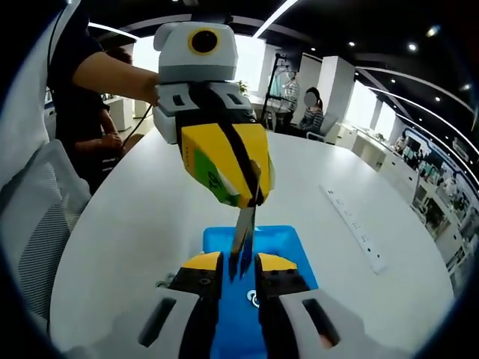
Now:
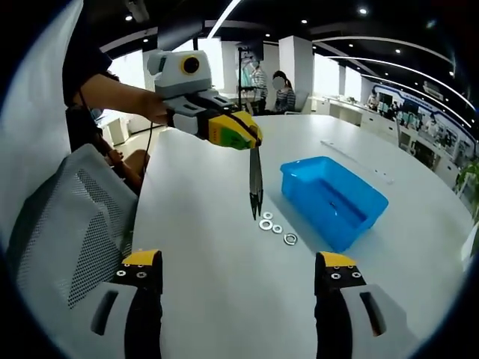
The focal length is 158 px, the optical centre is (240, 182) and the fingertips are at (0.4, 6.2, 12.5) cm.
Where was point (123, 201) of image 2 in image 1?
[77, 199]
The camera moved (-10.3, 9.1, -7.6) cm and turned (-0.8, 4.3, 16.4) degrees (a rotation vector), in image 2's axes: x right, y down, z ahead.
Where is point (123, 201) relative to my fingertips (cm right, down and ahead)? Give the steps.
Same point in image 1: (77, 199)
Lens distortion: too large to triangulate
Depth by eye ≈ 24.3 cm
Right of the camera ≈ -22.4 cm
Down from the camera ≈ 3.6 cm
Offset = (right, down, depth) - fingertips = (-22.4, 3.6, 24.3) - (0.4, 6.2, 12.5) = (-22.8, -2.6, 11.8) cm
Between the fingers? no
